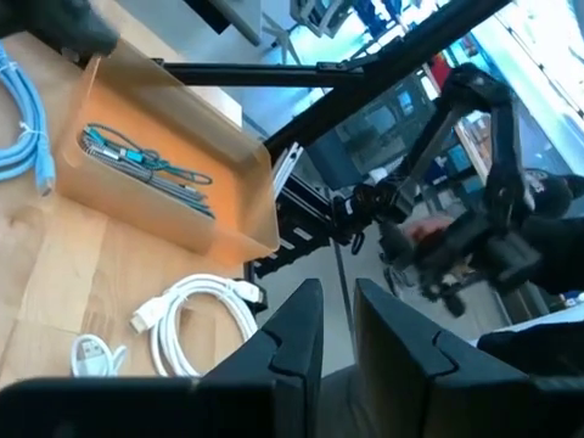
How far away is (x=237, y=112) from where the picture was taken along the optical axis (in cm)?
72.7

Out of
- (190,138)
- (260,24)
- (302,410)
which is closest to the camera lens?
(302,410)

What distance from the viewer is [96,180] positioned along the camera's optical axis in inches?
13.77

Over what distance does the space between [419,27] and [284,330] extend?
0.503 m

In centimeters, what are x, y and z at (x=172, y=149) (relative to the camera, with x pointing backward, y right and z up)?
(-52.1, -15.7, 9.2)

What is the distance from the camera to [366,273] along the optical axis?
298.1cm

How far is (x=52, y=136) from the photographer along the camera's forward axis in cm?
38.7

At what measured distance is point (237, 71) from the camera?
0.492m

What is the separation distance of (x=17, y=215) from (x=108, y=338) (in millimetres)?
126

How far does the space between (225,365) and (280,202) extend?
2.045 ft

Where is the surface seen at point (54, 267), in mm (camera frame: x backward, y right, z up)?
(-328, -198, -40)

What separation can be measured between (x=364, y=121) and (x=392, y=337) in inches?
119.77

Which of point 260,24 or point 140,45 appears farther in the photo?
point 260,24

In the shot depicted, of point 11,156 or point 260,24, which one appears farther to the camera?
point 260,24

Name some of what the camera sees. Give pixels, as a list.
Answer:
- white cable (200,321)

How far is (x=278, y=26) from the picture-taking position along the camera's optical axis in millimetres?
3844

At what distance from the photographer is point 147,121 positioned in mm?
506

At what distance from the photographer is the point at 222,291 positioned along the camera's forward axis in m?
0.447
